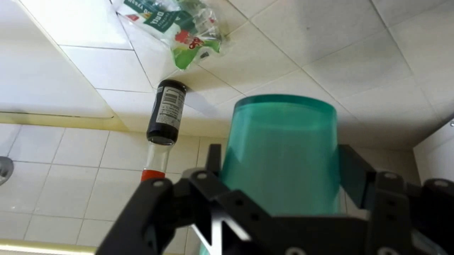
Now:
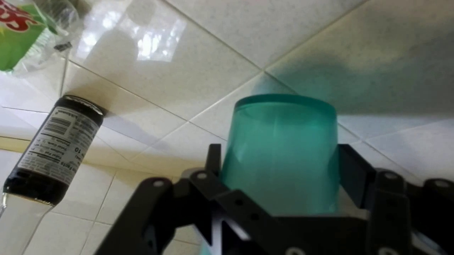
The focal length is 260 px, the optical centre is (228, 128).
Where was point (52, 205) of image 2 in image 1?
[172, 144]
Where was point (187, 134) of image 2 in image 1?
[235, 102]
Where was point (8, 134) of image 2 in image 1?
[69, 110]
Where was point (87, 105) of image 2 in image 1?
[180, 85]
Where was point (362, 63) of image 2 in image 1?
[343, 65]
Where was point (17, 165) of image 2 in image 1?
[155, 122]
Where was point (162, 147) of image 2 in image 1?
[210, 112]
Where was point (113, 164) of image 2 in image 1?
hidden
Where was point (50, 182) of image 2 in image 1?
[173, 130]
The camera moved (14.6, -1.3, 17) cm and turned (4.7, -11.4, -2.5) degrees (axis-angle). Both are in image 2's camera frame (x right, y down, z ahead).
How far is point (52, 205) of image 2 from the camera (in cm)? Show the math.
Same point in image 1: (172, 144)
Lens distortion: small
With the camera's turn undone = (172, 144) rotated by (-4.7, 11.4, 2.5) degrees = (223, 164)
Shift in x = 223 - 52 = 171 px
Pixels from centre = 223 - 228 = -5 px
Depth = (focal length · move right - pixels from centre · move ahead) / shift = (260 · 14.6 - (-5) · 17) / 171 = (3796 - (-85)) / 171 = 3881 / 171 = 22.7 cm
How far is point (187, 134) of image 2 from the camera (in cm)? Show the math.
Same point in image 1: (235, 102)
Lens distortion: small
With the camera's turn undone = (235, 102) rotated by (-4.7, 11.4, 2.5) degrees = (288, 125)
Shift in x = 288 - 187 = 101 px
Pixels from centre = 288 - 228 = 60 px
Depth = (focal length · move right - pixels from centre · move ahead) / shift = (260 · 14.6 - 60 · 17) / 101 = (3796 - 1020) / 101 = 2776 / 101 = 27.5 cm
